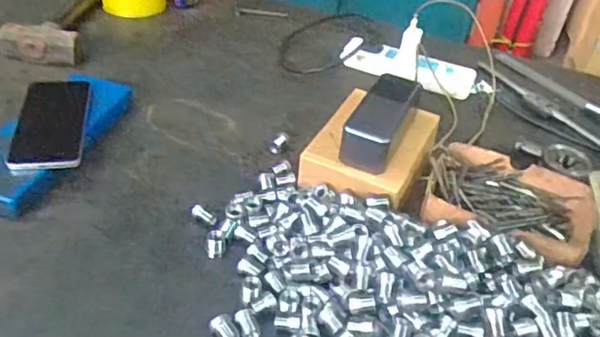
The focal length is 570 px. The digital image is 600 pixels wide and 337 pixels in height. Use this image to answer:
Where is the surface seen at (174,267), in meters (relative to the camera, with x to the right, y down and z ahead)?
(-0.124, 0.097, 0.562)

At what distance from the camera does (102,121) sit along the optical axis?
0.71 metres

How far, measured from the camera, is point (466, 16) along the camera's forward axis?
87.05 inches

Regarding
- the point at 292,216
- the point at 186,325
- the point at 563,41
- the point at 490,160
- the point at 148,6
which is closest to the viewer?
the point at 186,325

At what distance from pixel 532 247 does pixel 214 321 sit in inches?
12.64

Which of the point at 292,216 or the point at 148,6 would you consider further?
the point at 148,6

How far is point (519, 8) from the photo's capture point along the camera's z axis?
221.6 centimetres

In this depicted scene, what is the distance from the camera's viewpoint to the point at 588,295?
1.757 ft

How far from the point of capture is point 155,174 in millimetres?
675

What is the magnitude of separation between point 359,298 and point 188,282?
0.16 metres

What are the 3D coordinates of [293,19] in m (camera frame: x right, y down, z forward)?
(-0.012, -0.270, 1.034)

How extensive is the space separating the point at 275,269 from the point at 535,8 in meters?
2.00

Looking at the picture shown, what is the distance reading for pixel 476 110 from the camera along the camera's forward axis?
86.0 centimetres

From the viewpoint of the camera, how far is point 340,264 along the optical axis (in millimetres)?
538

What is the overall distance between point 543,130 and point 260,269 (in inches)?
19.61

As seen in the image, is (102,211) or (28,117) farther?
(28,117)

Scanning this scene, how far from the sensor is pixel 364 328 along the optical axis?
19.56 inches

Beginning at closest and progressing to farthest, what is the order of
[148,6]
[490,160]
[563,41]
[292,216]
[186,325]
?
[186,325] < [292,216] < [490,160] < [148,6] < [563,41]

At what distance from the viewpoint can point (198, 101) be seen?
2.628 feet

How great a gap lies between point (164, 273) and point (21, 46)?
1.562 ft

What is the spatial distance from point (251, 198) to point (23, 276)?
0.780ft

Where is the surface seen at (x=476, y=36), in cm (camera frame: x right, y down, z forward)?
(69.9, -52.0, 225.6)

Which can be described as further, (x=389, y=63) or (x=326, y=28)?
(x=326, y=28)
